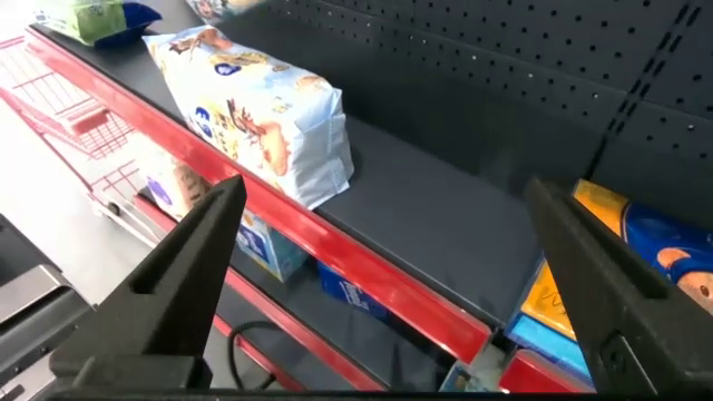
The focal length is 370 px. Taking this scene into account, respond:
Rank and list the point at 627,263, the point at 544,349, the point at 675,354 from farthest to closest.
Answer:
the point at 544,349
the point at 627,263
the point at 675,354

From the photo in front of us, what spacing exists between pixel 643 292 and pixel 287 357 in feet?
3.476

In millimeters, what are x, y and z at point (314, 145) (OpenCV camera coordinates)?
(-33, -45, 298)

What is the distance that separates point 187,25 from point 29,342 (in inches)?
19.26

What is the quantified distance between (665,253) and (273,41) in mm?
530

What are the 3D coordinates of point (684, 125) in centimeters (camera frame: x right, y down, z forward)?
(33.5, -7.7, 36.9)

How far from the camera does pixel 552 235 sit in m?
0.108

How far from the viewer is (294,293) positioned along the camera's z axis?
737 mm

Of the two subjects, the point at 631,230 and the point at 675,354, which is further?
the point at 631,230

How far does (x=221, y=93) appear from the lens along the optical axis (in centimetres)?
31.6

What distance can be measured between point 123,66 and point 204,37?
8.90 inches

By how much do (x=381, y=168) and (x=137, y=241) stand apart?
129.0 cm

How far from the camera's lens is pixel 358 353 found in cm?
66.0

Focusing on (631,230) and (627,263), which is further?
(631,230)

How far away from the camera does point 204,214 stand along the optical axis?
0.103 metres

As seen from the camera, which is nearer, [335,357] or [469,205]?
[469,205]

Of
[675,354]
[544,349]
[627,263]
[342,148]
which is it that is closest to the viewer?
[675,354]

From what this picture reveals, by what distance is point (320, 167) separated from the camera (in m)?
0.325

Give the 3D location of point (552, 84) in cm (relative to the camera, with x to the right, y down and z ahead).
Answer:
(23.0, -13.6, 42.4)

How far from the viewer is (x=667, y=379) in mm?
63

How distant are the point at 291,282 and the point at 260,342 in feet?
1.351

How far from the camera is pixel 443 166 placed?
1.277 feet

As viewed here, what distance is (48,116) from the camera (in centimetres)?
85.6
